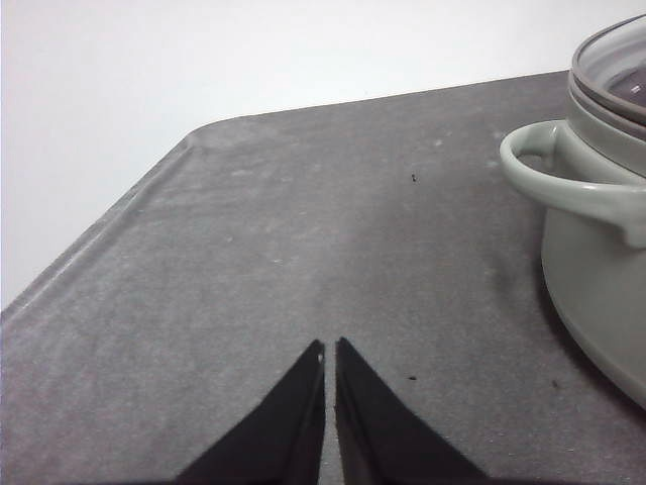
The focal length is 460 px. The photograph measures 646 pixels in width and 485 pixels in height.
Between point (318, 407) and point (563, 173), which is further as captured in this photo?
point (563, 173)

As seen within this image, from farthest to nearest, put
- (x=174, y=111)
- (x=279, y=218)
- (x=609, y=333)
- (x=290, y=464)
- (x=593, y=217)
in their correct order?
1. (x=174, y=111)
2. (x=279, y=218)
3. (x=609, y=333)
4. (x=593, y=217)
5. (x=290, y=464)

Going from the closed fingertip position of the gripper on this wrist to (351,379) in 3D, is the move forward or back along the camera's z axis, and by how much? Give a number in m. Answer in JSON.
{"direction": "back", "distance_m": 0.025}

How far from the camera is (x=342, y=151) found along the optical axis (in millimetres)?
573

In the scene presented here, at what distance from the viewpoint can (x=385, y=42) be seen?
26.47 inches

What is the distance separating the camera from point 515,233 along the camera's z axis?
362 mm

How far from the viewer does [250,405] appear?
0.893ft

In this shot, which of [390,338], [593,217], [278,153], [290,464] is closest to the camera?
[290,464]

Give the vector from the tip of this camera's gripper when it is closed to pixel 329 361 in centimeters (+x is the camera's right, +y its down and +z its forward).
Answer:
(-0.2, 4.5, 16.6)

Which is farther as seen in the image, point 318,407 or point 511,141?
point 511,141

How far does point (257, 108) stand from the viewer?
29.46 inches

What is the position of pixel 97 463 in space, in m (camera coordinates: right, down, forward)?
(-0.131, 0.124, 0.258)

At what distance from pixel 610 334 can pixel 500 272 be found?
131 mm

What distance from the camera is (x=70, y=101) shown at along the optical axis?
703 millimetres

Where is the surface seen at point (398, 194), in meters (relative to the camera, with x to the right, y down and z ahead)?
(0.067, -0.048, 0.452)

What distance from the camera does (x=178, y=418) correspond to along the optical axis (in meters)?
0.274

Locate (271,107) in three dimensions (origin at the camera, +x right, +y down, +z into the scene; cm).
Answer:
(-9.7, -22.0, 74.5)

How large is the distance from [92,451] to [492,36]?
2.205ft

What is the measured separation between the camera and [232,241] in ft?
1.424

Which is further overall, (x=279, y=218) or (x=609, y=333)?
(x=279, y=218)

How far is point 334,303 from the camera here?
334mm

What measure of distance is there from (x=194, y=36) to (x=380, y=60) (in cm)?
28.7

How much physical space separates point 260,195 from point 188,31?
1.191ft

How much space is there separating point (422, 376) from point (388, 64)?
1.795ft

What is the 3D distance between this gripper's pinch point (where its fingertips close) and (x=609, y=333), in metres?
0.142

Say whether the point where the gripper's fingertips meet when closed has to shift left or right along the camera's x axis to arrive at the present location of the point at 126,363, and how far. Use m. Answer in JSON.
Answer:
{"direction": "left", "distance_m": 0.143}

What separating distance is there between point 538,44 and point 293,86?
1.184 ft
